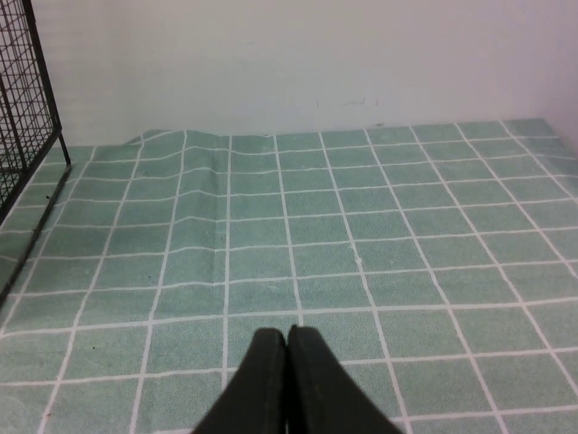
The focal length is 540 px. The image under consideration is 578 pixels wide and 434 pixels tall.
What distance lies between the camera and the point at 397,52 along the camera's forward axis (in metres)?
0.567

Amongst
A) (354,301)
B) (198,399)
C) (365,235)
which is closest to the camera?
(198,399)

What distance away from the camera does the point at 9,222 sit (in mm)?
450

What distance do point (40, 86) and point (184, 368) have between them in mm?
328

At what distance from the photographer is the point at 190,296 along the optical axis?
36.7 centimetres

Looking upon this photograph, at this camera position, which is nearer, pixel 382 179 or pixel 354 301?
pixel 354 301

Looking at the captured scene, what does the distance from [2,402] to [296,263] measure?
0.207 meters

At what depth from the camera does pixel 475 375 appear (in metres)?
0.315

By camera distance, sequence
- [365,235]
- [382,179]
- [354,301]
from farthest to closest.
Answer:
[382,179] → [365,235] → [354,301]

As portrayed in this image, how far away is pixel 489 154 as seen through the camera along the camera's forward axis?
0.553 metres

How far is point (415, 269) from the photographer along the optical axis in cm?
39.6

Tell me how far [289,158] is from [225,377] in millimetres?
287

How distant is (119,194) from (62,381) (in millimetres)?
220

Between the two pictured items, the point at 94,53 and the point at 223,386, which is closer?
the point at 223,386

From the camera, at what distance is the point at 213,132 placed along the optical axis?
1.950 feet

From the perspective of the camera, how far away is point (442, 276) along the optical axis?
39.0 cm

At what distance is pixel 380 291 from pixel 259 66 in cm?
29.1

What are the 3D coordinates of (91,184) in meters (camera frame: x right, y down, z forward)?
(-0.186, -0.031, 0.506)

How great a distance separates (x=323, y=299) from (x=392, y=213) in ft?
0.418

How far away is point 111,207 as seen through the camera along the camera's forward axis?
47.2cm

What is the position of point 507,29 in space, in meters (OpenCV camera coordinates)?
(0.219, -0.188, 0.566)

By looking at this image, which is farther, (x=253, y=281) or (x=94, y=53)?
(x=94, y=53)

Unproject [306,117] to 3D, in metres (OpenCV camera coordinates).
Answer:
(0.019, -0.108, 0.597)
